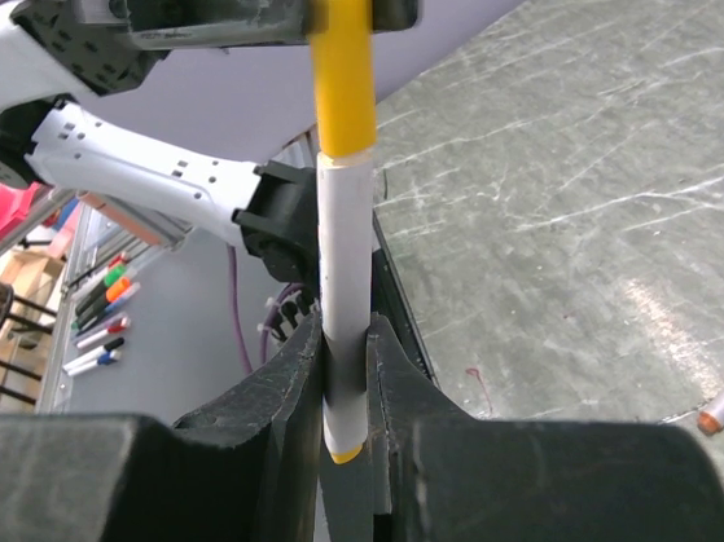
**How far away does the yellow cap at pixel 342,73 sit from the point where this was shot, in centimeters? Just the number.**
9.7

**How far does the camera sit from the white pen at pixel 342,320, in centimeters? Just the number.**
12.9

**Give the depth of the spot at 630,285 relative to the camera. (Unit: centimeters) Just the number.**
37.5

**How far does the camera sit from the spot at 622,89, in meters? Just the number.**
0.470

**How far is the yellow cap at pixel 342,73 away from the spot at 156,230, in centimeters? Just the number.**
71.9

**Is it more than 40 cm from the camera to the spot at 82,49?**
No.

